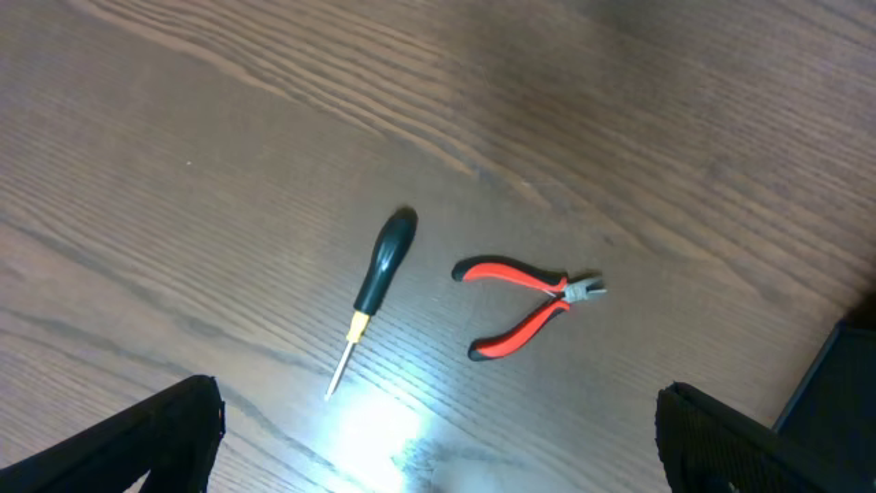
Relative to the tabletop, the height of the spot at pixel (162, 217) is 0.0 centimetres.
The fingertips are 24.1 centimetres off the tabletop.
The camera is 33.7 centimetres above the tabletop.
